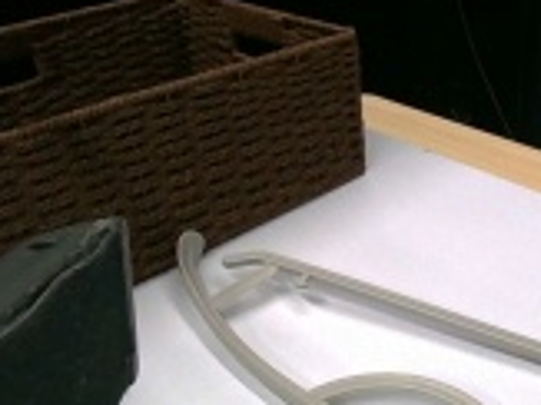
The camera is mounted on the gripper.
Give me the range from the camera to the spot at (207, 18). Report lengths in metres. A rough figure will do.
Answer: 0.70 m
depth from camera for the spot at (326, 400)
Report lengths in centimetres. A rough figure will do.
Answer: 38 cm
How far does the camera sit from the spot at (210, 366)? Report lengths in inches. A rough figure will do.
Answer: 17 in
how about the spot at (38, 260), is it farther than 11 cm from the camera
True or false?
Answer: False
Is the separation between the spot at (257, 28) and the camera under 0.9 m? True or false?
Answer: True
